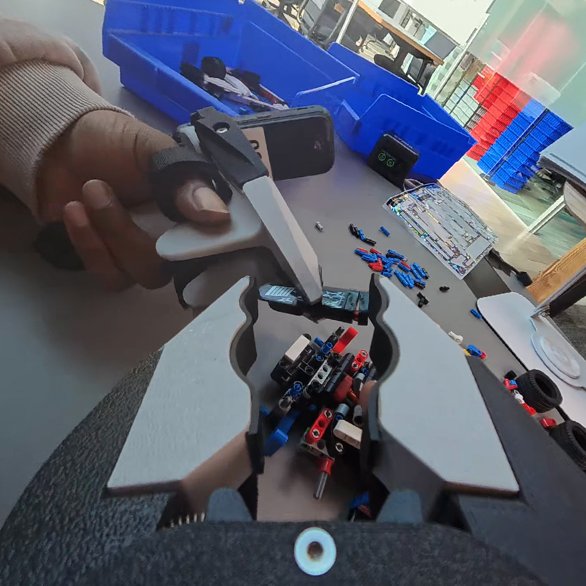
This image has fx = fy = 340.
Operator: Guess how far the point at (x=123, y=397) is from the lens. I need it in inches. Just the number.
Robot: 3.2
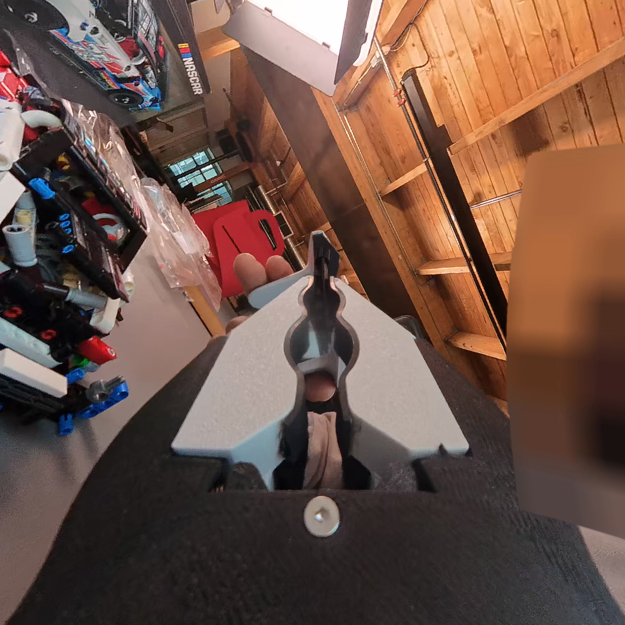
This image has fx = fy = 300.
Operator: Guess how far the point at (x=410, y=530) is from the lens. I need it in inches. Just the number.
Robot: 1.9
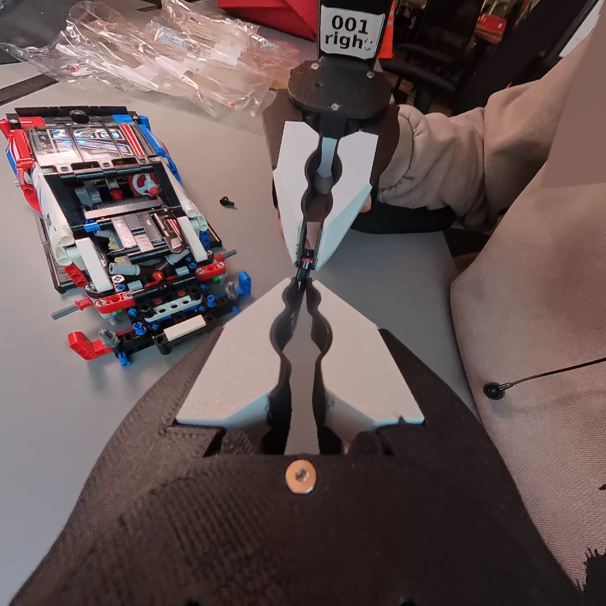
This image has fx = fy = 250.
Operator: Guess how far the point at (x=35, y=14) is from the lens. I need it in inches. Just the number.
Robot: 15.1
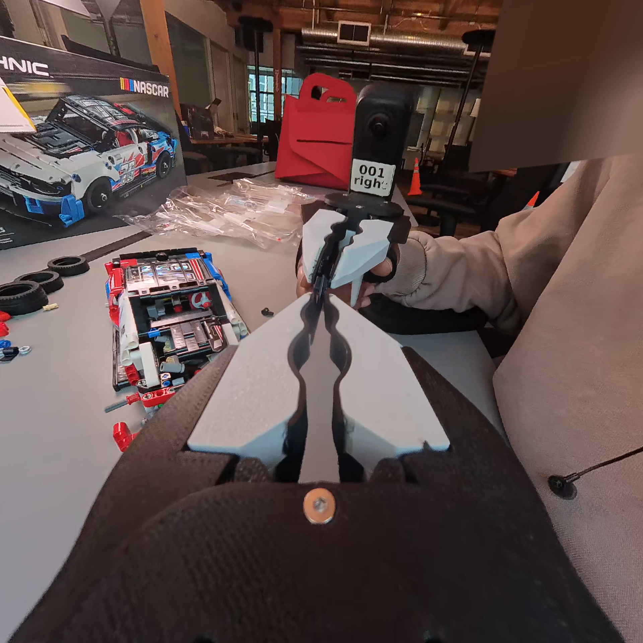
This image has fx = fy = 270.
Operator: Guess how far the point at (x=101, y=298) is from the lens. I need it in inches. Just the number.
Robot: 13.4
